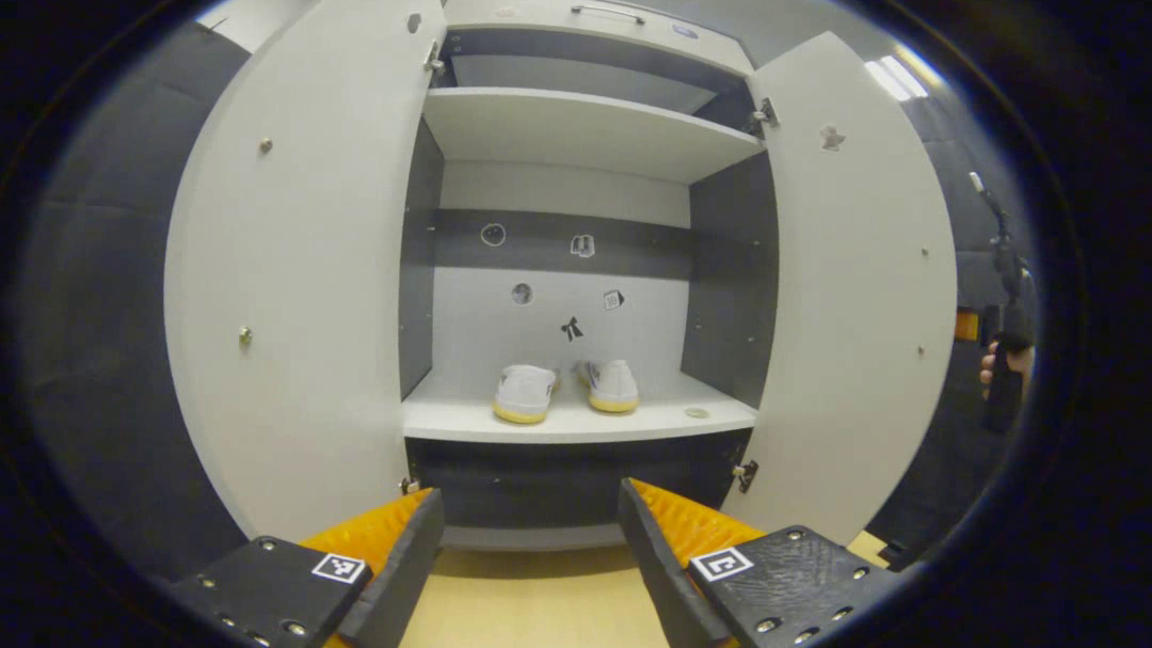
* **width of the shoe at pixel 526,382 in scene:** 2.6 inches
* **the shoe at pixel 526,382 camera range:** 16.5 inches
